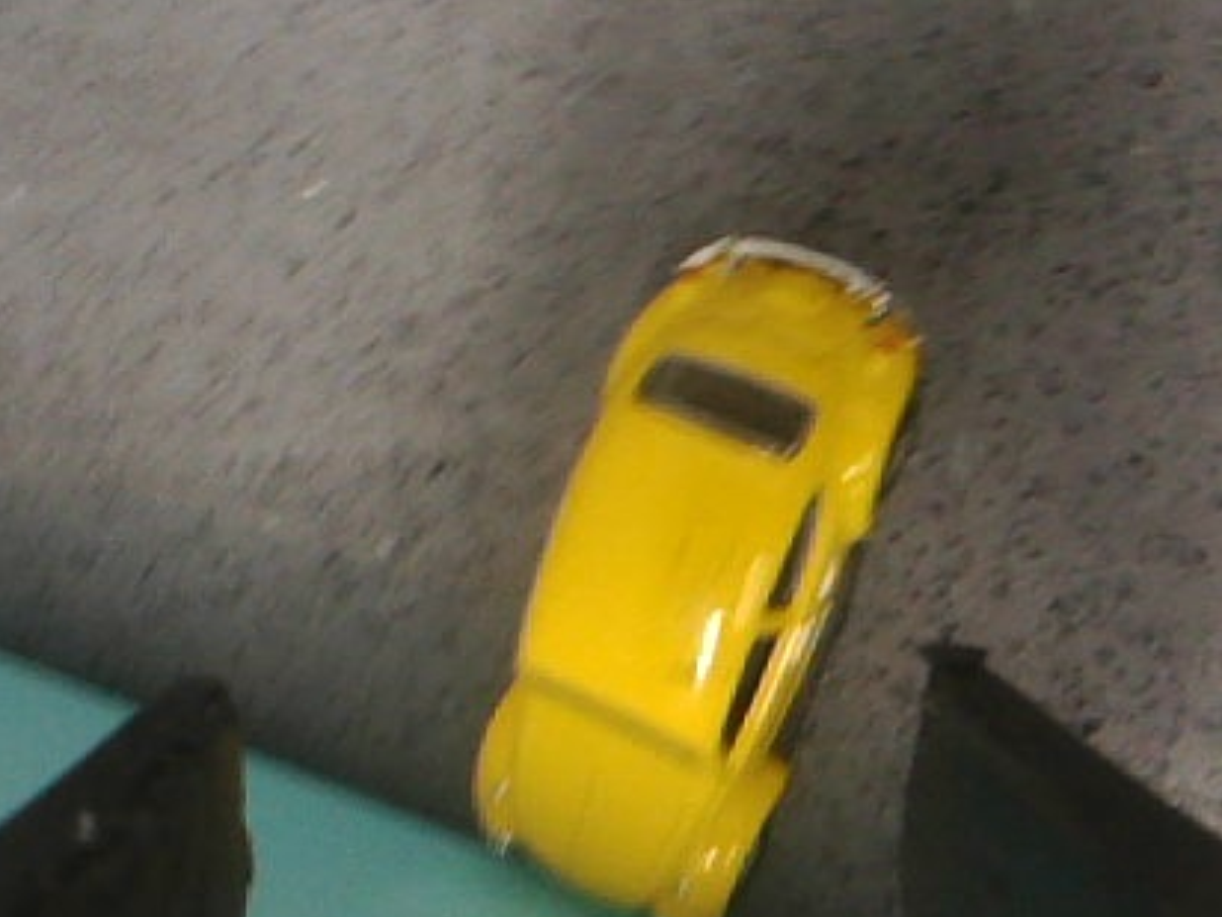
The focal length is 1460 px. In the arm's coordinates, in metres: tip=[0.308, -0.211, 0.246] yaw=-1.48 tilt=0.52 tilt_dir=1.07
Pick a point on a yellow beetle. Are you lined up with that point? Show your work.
Yellow beetle: pixel (728, 476)
Where the gripper would land: (883, 600)
Offset right in the picture ≈ -0.015 m
Offset up in the picture ≈ 0.020 m
Picture right, in the arm's axes = (cos(yaw), sin(yaw)) = (cos(-1.48), sin(-1.48)) = (0.091, -0.996)
Picture up, in the arm's axes = (-sin(yaw), cos(yaw)) = (0.996, 0.091)
Move = offset right × picture right + offset up × picture up = -0.015 × (0.091, -0.996) + 0.020 × (0.996, 0.091) = (0.019, 0.017) m
Goal = tip + move = (0.308, -0.211) + (0.019, 0.017) = (0.327, -0.194) m
Length of the move = √(0.019² + 0.017²) = 0.025 m
Lined up (within 0.02 m)? 0.025 ≥ 0.02, so no
